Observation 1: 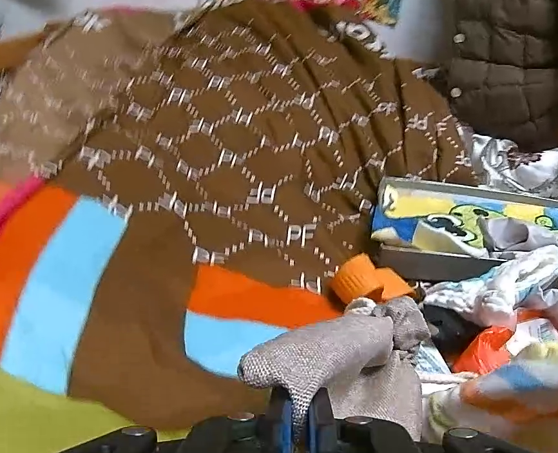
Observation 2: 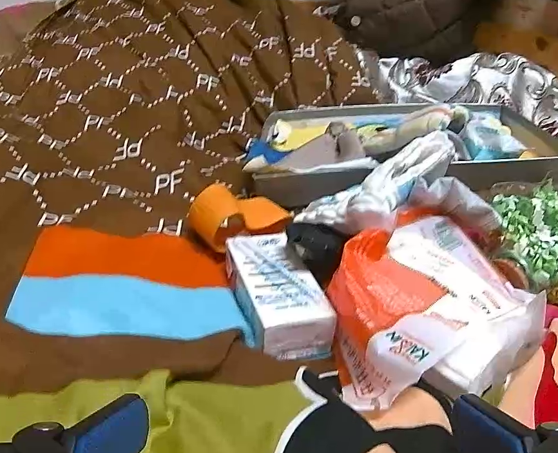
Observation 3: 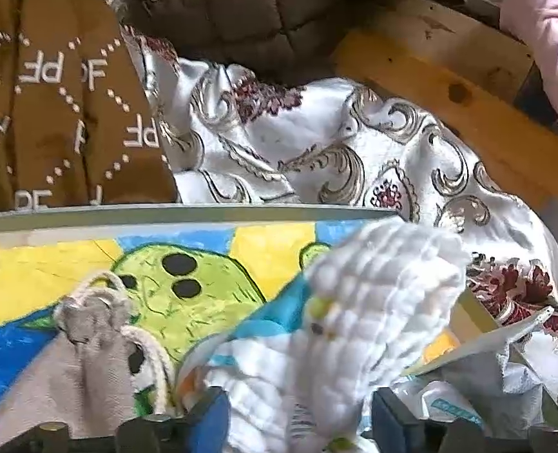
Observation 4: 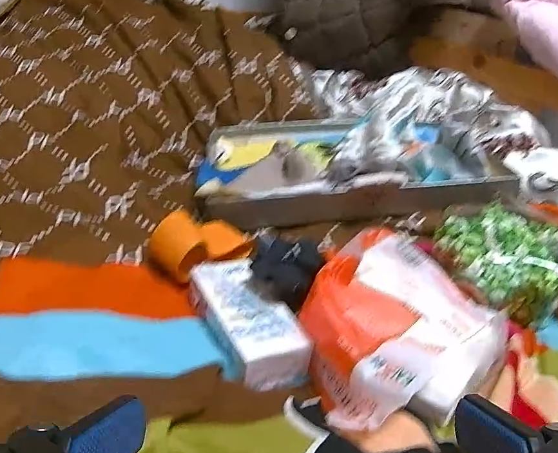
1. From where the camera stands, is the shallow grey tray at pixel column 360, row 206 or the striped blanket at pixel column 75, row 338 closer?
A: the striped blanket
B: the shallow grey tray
A
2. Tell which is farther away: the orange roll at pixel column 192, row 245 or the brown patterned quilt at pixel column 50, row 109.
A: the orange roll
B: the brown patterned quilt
B
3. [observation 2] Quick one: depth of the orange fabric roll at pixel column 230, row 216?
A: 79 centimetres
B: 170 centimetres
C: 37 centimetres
C
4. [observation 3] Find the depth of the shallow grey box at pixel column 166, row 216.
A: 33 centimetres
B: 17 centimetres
A
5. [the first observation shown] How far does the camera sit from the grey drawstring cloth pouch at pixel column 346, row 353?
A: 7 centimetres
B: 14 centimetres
B
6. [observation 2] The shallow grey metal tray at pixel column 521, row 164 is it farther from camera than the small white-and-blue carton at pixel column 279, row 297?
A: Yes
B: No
A
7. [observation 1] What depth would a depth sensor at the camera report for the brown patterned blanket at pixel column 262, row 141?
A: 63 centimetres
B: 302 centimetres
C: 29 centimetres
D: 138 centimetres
A
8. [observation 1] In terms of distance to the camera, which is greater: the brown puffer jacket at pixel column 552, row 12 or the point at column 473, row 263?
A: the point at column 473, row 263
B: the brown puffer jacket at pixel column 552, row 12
B
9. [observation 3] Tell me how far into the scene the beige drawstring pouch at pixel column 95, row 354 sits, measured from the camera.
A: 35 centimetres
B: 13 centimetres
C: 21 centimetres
C
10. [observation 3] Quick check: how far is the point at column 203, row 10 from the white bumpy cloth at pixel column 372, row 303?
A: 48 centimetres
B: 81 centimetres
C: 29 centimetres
A
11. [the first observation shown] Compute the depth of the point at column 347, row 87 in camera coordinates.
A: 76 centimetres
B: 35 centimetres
A
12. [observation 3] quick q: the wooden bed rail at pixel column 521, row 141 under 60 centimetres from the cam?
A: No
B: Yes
B
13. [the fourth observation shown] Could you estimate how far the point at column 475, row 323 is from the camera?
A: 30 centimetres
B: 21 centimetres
A
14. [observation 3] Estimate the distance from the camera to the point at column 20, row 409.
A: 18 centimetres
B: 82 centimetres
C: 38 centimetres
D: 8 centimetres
A
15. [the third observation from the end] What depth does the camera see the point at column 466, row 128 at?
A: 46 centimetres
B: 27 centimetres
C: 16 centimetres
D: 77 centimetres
A
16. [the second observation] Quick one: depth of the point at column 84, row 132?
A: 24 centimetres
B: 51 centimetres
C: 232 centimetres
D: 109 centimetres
B
